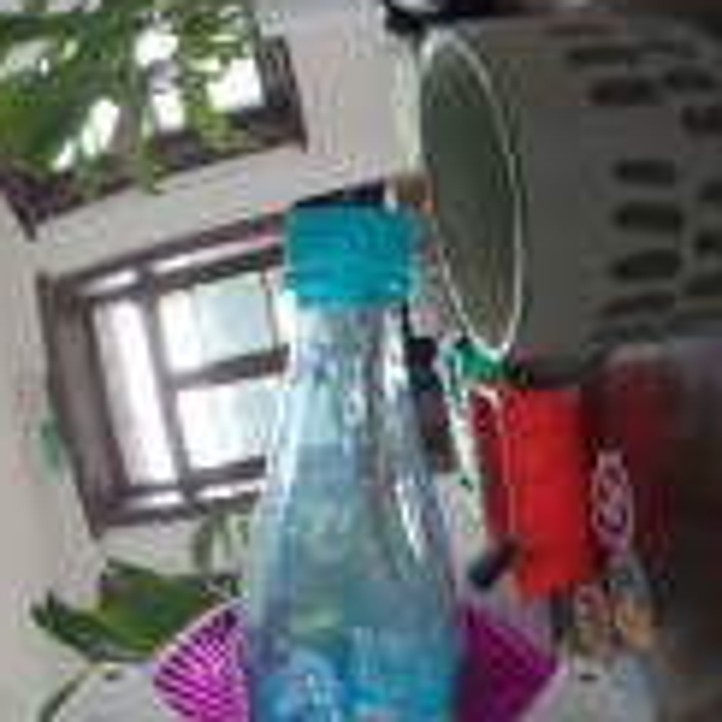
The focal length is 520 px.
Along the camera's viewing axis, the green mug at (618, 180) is 0.11 m out.
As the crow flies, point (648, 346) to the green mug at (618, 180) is 0.13 m.
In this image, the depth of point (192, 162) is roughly 3.09 m.
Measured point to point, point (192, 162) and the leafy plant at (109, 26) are 2.94 m apart.
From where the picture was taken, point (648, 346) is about 0.22 m away.
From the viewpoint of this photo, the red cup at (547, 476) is 0.31 m away.
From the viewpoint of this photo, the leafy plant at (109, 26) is 0.43 m away.
